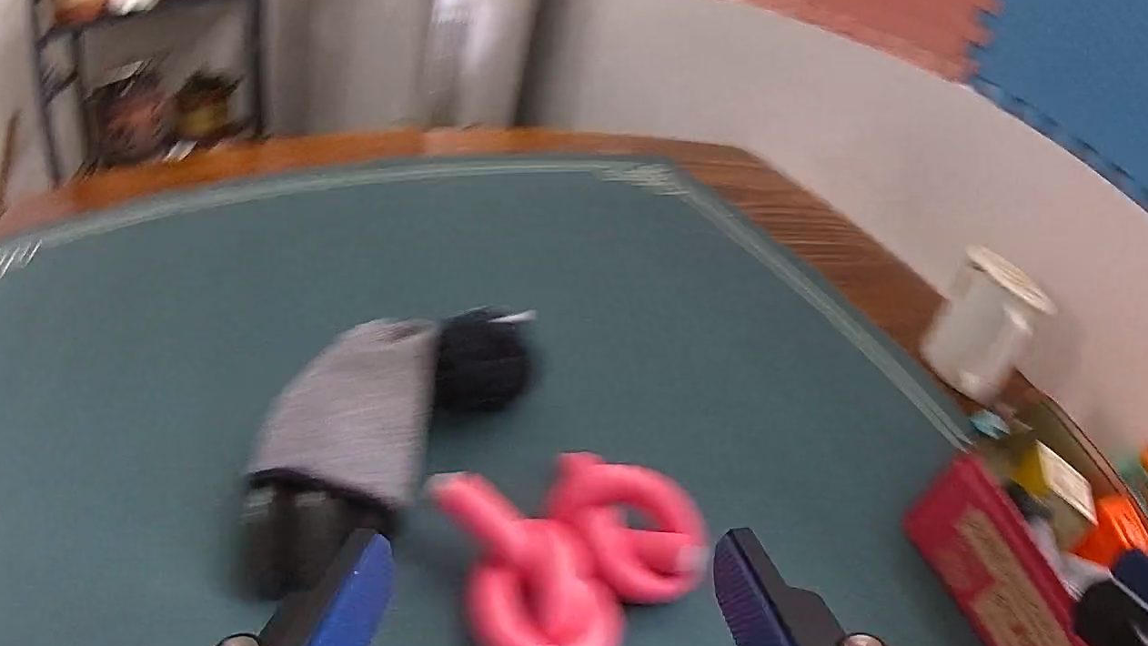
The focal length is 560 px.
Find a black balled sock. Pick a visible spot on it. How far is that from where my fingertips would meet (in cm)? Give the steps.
Where the fingertips would meet: pixel (551, 533), depth ≈ 13.1 cm
Black balled sock: pixel (486, 358), depth ≈ 24.1 cm
Forward = object depth − fingertip depth = 24.1 − 13.1 = 11.0 cm
Right of the fingertips ≈ -2.8 cm
Down from the fingertips ≈ -4.7 cm
Total distance = √(forward² + right² + down²) = √(11.0² + (-2.8)² + (-4.7)²) = 12.3 cm
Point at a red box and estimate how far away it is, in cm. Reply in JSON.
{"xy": [1009, 613], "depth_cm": 18.9}
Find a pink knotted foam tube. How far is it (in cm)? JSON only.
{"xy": [577, 568], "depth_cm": 19.3}
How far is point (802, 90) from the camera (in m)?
0.632
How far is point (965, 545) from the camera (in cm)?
21.6
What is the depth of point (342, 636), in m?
0.085
